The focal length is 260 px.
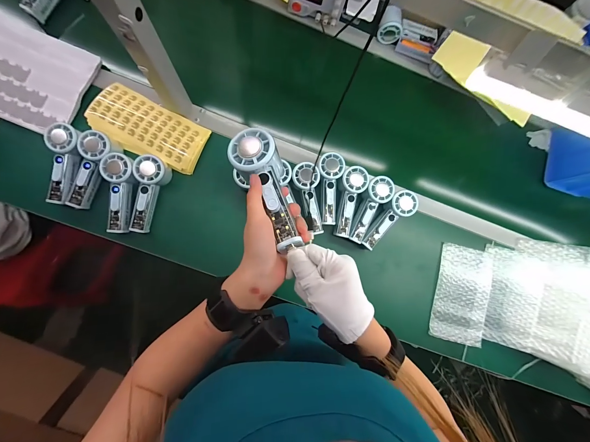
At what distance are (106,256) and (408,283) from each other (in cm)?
125.5

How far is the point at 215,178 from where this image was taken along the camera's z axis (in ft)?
1.905

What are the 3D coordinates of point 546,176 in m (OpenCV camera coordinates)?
(0.646, -0.115, 0.663)

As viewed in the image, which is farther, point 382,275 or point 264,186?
point 382,275

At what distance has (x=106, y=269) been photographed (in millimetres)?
1184

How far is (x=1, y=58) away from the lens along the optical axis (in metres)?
0.534

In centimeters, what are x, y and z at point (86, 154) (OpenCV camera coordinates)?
(-40.2, -12.9, 49.7)

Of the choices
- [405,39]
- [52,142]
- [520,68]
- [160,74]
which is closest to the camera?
[520,68]

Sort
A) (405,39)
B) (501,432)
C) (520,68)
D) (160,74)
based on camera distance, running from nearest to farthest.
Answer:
(520,68) → (160,74) → (405,39) → (501,432)

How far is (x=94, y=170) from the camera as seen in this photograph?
51.0 cm

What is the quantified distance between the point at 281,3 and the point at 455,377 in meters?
1.721

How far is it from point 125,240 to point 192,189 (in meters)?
0.165

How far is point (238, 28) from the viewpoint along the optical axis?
748 mm

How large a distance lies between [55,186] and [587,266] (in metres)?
1.101

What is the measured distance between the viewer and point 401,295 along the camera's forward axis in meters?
0.609

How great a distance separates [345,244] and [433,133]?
2.418ft

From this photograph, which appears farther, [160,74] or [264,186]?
[160,74]

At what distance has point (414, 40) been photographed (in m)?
0.623

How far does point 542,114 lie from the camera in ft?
0.876

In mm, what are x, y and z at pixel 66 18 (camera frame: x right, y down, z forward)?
(-529, -471, 597)

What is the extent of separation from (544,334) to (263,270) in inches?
26.69

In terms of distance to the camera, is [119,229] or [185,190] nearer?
[119,229]

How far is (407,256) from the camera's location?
611 mm
